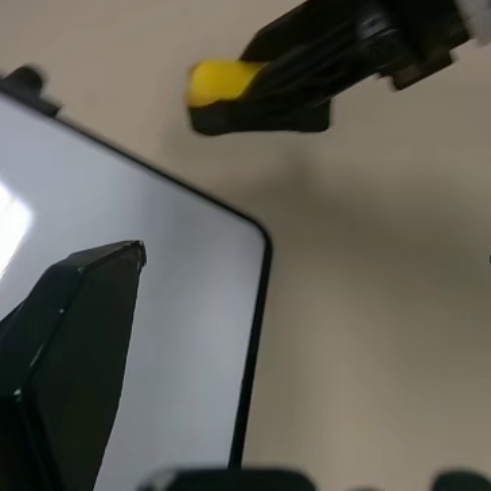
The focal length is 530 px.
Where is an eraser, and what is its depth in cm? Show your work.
Position in the image: (217, 81)
Edges: (187, 84), (250, 84)
Apparent span = 250 - 187 = 63 px
True span ≈ 2.8 cm
Depth = focal length * true span / apparent span = 530 * 2.8 / 63 = 23.6 cm
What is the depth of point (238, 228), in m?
0.237
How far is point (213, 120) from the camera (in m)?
0.239
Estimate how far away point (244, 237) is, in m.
0.236
